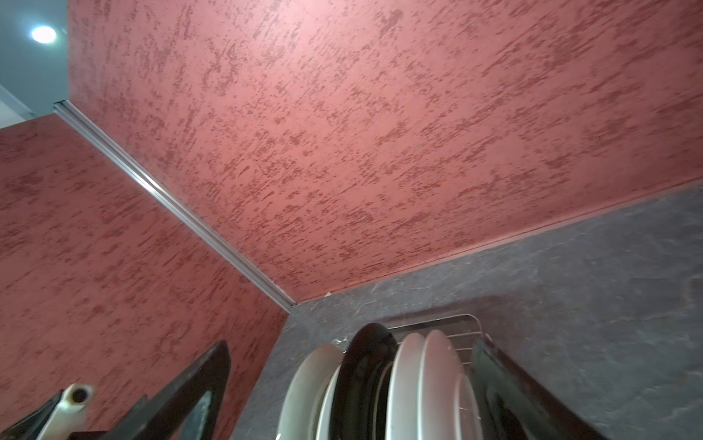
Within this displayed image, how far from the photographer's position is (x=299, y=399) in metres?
0.34

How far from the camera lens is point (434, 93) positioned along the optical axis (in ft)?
1.40

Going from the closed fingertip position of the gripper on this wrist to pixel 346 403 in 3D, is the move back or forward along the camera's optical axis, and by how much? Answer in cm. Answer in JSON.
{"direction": "forward", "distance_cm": 16.9}

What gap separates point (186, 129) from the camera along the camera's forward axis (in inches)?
25.08

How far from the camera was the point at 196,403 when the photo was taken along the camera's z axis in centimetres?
7.6

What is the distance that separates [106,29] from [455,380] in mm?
875

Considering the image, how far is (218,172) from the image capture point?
0.70m

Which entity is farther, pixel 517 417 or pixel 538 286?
pixel 538 286

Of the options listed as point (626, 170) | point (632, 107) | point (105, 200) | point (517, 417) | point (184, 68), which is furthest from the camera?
point (105, 200)

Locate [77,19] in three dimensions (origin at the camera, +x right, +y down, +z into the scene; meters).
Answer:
(-0.594, -0.399, 0.542)

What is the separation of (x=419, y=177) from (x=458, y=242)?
0.649 ft

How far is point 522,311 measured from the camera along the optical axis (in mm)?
417

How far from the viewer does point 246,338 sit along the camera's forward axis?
0.88 m

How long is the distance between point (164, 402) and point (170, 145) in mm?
809

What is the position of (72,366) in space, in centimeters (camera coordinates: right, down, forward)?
(-64.8, 33.7, 58.1)

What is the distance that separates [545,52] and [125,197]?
107.6cm

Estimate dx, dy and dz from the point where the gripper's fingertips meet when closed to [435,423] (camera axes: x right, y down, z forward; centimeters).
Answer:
(7.8, 12.0, 12.0)

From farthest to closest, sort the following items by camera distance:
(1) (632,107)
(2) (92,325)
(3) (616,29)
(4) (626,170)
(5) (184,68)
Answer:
(2) (92,325), (5) (184,68), (4) (626,170), (1) (632,107), (3) (616,29)

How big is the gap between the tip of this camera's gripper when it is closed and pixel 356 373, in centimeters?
23.1

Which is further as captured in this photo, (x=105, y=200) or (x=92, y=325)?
(x=105, y=200)

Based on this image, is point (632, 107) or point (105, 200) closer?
point (632, 107)

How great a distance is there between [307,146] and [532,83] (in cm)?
42.1

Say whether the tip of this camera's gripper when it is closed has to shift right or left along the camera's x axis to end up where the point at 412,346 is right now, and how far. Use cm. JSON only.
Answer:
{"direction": "right", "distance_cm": 7.6}

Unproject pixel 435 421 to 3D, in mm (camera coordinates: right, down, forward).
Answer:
(77, 170, 215)

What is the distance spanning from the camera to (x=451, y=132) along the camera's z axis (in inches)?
17.95

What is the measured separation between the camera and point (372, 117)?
0.48 m

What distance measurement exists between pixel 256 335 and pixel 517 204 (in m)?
0.91
